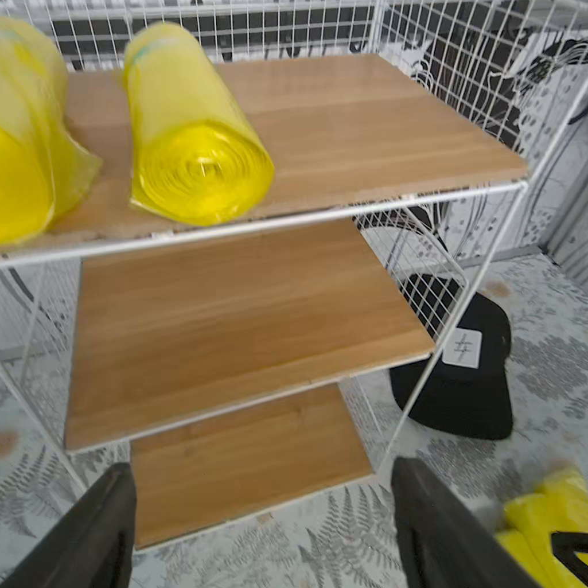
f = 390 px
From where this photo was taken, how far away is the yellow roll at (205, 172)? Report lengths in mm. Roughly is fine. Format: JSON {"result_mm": 162}
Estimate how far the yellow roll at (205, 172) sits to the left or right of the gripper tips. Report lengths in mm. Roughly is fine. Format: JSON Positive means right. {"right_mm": -23}
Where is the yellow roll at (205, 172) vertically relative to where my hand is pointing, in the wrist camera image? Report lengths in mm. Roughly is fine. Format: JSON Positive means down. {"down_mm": -44}
